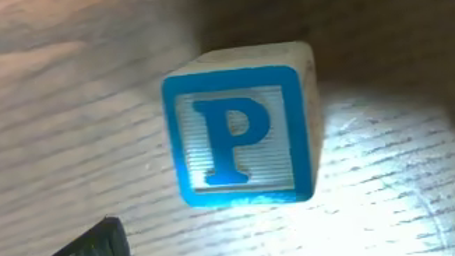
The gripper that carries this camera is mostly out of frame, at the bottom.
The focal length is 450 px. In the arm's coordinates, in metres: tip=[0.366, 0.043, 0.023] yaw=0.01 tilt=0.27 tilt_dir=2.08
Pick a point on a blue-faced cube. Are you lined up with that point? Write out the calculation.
Blue-faced cube: pixel (242, 105)
Spot straight below the gripper: (307, 186)
Gap right in the picture: about -0.010 m
Gap up in the picture: about 0.031 m
Picture right, in the arm's axes = (cos(yaw), sin(yaw)) = (cos(0.01), sin(0.01)) = (1.000, 0.010)
Picture up, in the arm's axes = (-sin(yaw), cos(yaw)) = (-0.010, 1.000)
Move = gap right * picture right + gap up * picture up = -0.010 * (1.000, 0.010) + 0.031 * (-0.010, 1.000) = (-0.010, 0.031) m
New position = tip + move = (0.366, 0.043) + (-0.010, 0.031) = (0.356, 0.074) m
Length of the move = sqrt((-0.010)^2 + 0.031^2) = 0.033 m
Lined up (within 0.02 m)? 0.033 >= 0.02, so no
